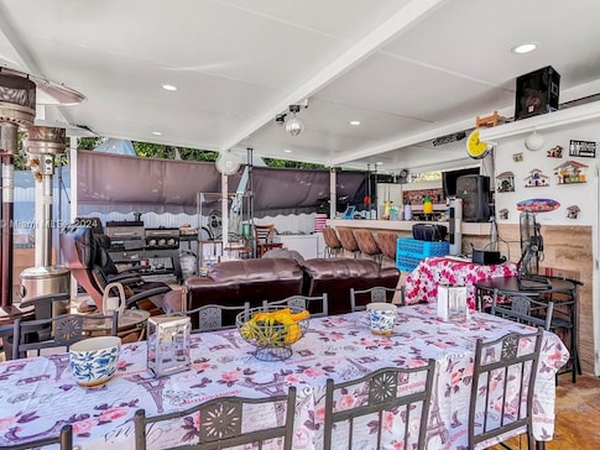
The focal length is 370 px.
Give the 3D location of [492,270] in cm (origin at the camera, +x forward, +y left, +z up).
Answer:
(329, -183, -43)

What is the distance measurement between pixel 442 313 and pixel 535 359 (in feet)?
1.71

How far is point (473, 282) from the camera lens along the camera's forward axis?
10.6 feet

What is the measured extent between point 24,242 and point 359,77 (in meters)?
5.55

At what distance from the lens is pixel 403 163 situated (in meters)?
8.07

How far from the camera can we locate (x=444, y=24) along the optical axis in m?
2.29

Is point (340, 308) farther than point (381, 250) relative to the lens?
No

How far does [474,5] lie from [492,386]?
2.09 metres

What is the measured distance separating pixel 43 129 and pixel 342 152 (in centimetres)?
508

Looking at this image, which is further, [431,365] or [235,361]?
[235,361]

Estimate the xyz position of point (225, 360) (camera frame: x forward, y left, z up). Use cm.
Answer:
(145, 28, -52)

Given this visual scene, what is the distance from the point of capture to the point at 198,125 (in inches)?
217

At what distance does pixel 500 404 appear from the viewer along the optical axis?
160 cm

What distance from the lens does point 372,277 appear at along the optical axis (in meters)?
3.14

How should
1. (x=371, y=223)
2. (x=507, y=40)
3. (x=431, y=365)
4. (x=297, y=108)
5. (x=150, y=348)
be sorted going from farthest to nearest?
(x=371, y=223) > (x=297, y=108) > (x=507, y=40) > (x=150, y=348) > (x=431, y=365)

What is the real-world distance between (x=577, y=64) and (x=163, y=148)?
24.5 feet

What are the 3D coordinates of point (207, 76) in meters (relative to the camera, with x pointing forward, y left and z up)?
(3.49, 0.84, 1.38)

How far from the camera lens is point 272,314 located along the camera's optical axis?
5.09 feet

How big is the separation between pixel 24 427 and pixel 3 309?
82.7 inches

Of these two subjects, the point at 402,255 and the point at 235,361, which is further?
the point at 402,255

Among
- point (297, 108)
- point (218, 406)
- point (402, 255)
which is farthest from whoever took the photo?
point (402, 255)

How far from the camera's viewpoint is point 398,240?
5002mm

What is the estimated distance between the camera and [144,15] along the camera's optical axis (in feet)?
8.05
